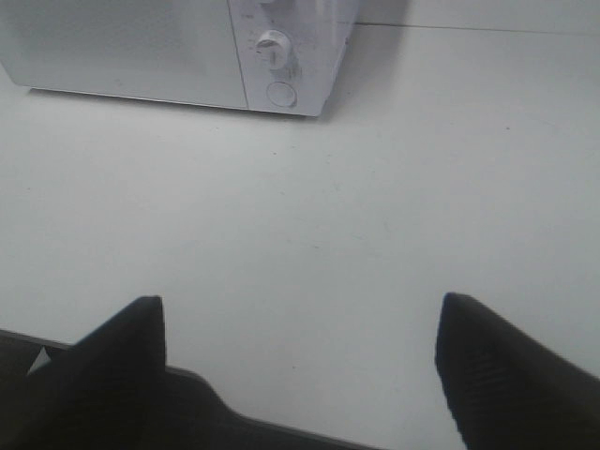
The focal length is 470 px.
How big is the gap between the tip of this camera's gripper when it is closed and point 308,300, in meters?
0.310

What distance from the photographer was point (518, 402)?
0.083 m

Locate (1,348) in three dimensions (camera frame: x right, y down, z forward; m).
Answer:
(-0.268, 0.127, 0.424)

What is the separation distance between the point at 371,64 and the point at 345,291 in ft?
1.177

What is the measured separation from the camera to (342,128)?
57.0 cm

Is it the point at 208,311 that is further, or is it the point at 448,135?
the point at 448,135

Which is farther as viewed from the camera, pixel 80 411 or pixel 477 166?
pixel 477 166

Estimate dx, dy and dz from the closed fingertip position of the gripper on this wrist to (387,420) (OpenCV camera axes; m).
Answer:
(0.066, 0.130, 0.236)

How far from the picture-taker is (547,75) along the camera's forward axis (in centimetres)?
60.5

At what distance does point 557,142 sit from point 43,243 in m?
0.568

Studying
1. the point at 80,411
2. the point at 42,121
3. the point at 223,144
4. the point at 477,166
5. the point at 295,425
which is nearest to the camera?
the point at 80,411

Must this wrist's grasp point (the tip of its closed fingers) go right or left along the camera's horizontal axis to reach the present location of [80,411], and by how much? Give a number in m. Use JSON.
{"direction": "left", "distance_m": 0.036}

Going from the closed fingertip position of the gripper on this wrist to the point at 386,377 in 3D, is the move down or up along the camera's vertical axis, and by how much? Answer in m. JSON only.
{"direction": "down", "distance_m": 0.105}

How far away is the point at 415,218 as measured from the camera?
47.4 centimetres

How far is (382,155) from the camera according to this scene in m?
0.536

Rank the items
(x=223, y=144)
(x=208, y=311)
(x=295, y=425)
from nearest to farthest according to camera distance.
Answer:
(x=295, y=425) → (x=208, y=311) → (x=223, y=144)

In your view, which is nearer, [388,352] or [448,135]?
[388,352]

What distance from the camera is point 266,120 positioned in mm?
593

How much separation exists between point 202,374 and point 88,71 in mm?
419

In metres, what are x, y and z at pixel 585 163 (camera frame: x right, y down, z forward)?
(0.304, -0.046, 0.504)

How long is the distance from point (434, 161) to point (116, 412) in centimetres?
47.8

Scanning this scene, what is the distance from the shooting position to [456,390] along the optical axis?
110 millimetres

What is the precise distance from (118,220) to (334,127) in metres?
0.270

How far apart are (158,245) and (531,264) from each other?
0.359 m

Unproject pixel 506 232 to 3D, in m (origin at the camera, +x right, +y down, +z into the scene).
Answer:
(0.199, 0.025, 0.454)

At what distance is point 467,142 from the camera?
53.9 centimetres

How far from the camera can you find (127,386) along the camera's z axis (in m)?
0.097
